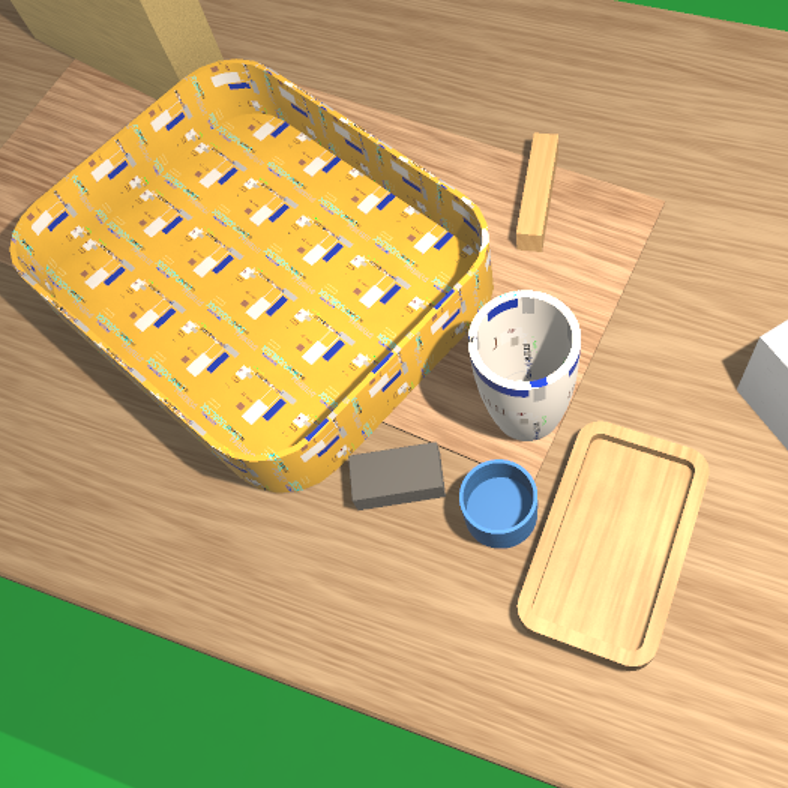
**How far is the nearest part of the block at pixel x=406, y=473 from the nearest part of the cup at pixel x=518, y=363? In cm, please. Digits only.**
3.4

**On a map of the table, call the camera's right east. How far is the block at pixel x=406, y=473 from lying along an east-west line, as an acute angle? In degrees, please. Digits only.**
6

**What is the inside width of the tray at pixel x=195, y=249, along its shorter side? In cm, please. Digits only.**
20.0

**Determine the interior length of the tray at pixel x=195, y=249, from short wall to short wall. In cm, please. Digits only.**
24.6

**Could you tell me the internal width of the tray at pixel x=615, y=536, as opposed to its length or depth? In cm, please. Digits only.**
5.9

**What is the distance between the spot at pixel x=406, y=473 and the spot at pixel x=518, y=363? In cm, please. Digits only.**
9.0

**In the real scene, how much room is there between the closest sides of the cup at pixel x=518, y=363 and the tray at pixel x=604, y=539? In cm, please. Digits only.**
1.2

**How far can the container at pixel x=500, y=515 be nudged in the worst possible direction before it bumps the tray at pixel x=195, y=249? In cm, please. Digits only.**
6.9

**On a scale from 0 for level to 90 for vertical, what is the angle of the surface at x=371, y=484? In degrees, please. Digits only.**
0

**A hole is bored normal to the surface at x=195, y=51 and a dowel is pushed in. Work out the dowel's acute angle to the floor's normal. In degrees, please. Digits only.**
90

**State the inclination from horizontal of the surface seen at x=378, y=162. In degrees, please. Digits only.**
90

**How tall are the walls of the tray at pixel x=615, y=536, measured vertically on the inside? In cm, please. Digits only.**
0.8

